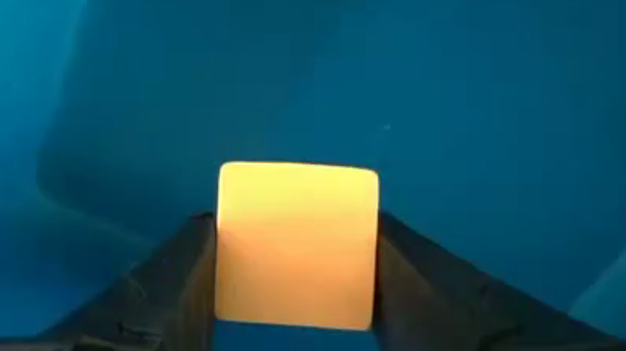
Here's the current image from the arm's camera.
### How far should the jaws open to grab the orange block (cm)? Round it. Tell me briefly.
3 cm wide.

### Is it the orange block or the teal bin that's farther from the camera? Answer in a sentence.
The farther one is the teal bin.

### Distance, the teal bin at (x=440, y=19) to the orange block at (x=296, y=209) (cm)? Round it. Answer in a sentence.
It's about 11 cm.

